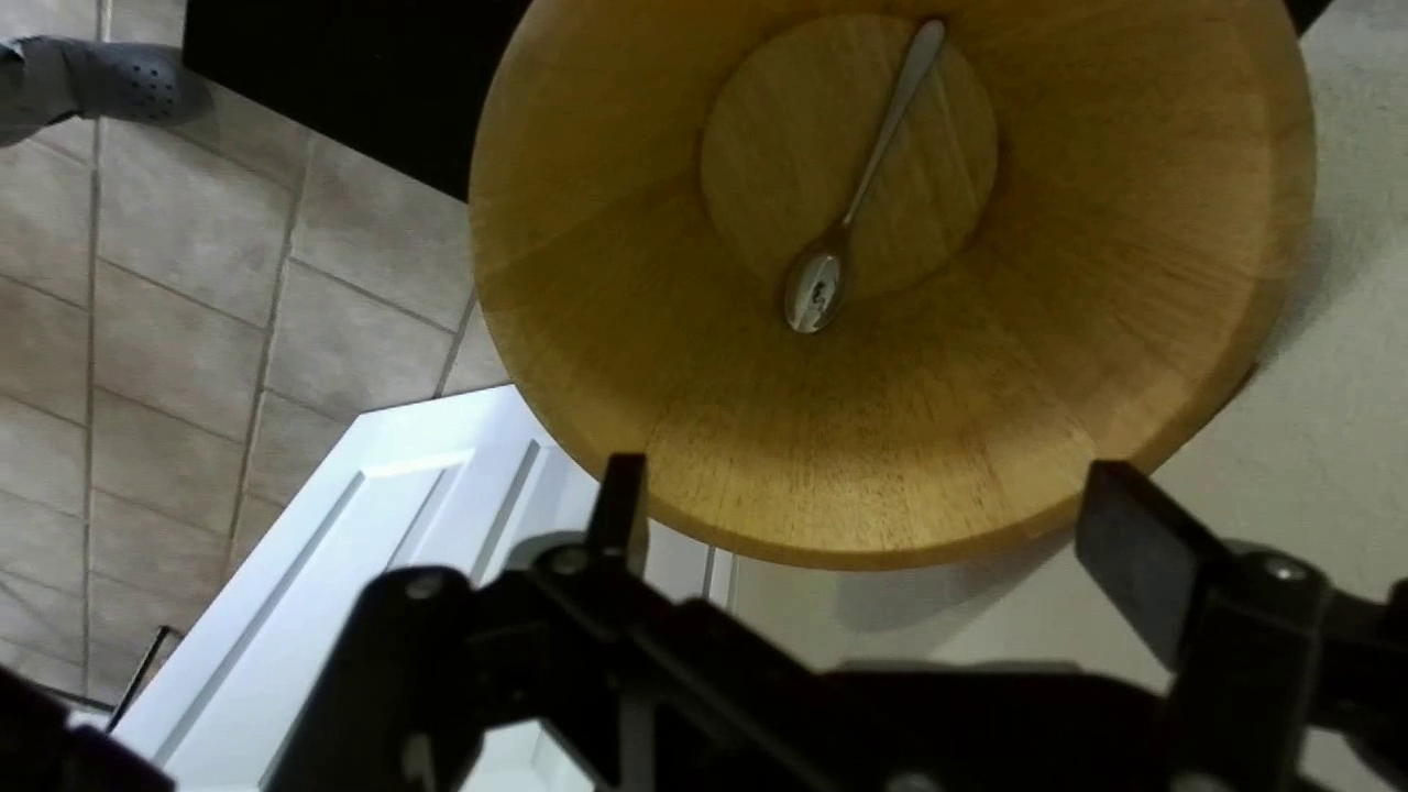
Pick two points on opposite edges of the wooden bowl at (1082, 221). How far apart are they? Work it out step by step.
Real size ≈ 30.8 cm
Edges: (477, 284), (1285, 284)
Size in the image = 1285 − 477 = 808 px
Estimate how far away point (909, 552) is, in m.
0.40
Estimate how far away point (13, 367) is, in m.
1.59
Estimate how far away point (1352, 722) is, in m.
0.11
